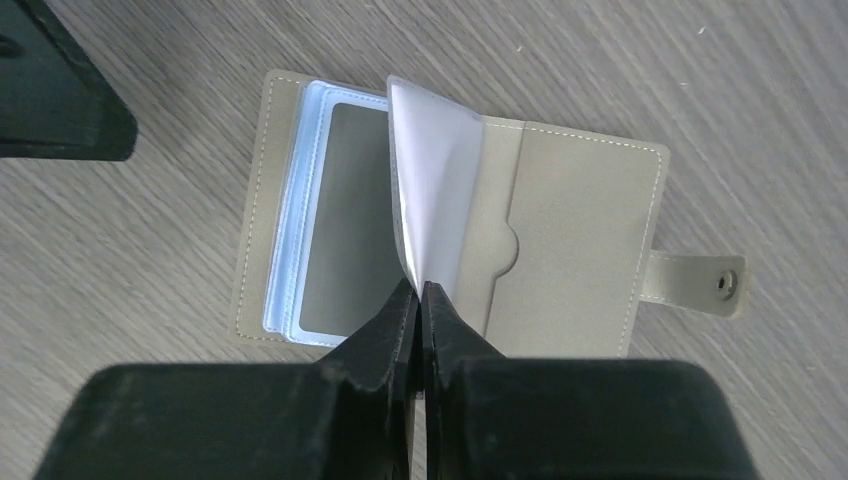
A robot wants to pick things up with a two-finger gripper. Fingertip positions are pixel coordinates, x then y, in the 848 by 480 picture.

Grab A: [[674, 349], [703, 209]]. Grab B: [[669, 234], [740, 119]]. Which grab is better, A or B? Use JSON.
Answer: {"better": "A", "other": "finger_hits_object"}

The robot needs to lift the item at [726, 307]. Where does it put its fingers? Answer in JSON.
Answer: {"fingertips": [[675, 332], [701, 228]]}

